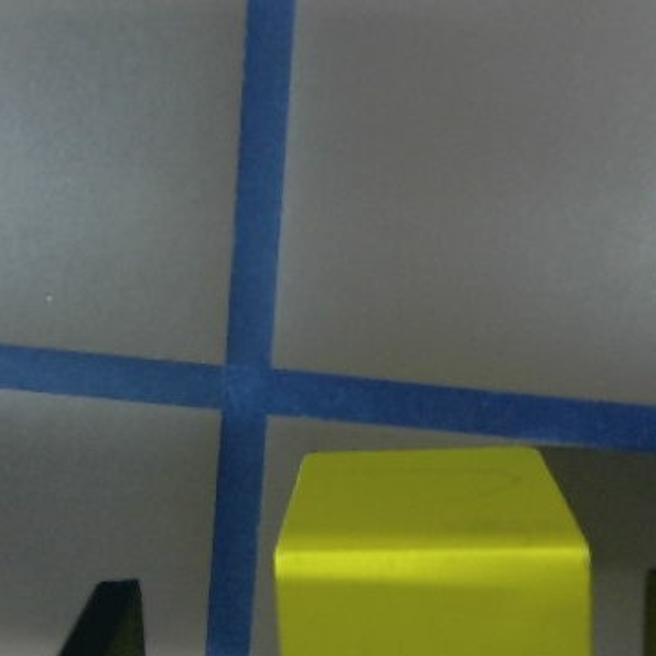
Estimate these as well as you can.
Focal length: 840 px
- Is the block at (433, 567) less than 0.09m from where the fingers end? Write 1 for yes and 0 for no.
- 1
